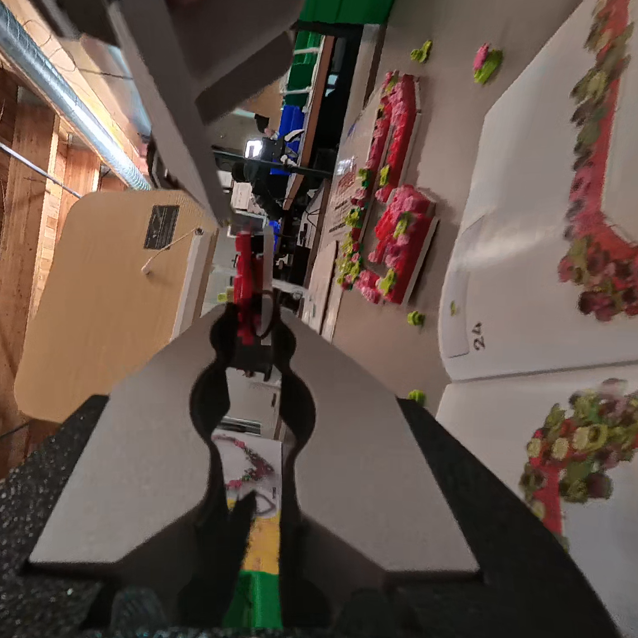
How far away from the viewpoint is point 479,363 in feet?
0.56

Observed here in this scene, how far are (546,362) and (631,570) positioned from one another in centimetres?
5.7

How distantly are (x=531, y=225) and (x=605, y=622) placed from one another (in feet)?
0.41

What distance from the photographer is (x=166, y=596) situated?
0.07m

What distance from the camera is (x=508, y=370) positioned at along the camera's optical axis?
157mm

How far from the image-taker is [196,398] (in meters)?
0.09

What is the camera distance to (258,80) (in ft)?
0.57

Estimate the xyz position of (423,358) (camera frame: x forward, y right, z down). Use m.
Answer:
(0.230, 0.048, 0.022)

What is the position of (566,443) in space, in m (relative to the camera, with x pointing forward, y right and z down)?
(0.121, 0.059, 0.032)

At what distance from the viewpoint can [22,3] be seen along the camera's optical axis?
10.322 ft

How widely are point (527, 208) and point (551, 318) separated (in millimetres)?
44

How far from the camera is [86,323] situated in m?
0.56

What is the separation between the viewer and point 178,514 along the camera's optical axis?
65 millimetres

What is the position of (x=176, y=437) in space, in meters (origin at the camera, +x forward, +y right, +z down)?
(0.080, -0.028, 0.023)

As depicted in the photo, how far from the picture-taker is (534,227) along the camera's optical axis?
158mm
